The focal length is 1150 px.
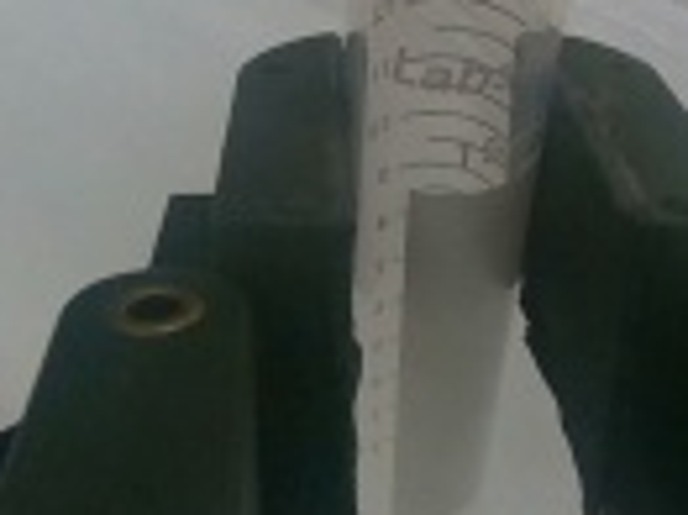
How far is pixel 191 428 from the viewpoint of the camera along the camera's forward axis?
63 millimetres

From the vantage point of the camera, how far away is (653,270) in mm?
77

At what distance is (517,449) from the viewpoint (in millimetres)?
188

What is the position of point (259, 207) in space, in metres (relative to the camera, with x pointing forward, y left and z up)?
(0.078, 0.006, 0.003)

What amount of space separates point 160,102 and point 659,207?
0.174 meters

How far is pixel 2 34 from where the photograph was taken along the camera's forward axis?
25.3cm

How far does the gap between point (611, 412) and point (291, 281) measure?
0.025m

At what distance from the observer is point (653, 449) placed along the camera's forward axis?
0.273 feet

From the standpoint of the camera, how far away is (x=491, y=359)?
10.6 cm

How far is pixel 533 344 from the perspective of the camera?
0.323ft

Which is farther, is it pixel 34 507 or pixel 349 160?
pixel 349 160

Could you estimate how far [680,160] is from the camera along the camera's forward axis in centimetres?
8.3

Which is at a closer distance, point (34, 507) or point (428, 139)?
point (34, 507)

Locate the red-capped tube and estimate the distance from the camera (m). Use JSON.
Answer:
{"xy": [454, 118], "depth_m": 0.085}

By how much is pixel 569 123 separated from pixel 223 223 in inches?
1.16

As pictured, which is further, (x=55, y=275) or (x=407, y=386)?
(x=55, y=275)

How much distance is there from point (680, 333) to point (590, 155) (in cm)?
1.4

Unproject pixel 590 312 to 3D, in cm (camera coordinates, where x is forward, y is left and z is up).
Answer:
(8.4, -1.8, -0.4)
